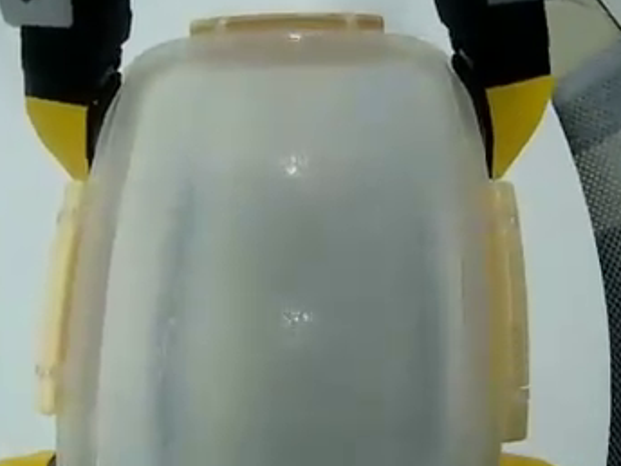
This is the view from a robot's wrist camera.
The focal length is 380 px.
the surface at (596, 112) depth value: 17.2 centimeters.
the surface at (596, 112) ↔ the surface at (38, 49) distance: 25.7 centimeters.
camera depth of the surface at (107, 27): 7.2 centimeters.
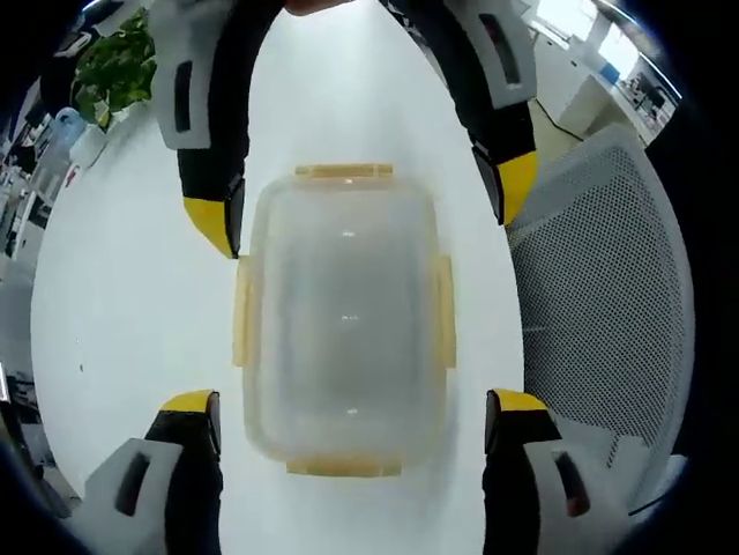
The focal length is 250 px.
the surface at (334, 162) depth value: 22.9 centimeters.
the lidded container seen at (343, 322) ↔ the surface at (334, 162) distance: 15.8 centimeters.
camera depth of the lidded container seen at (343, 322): 19.1 centimeters.
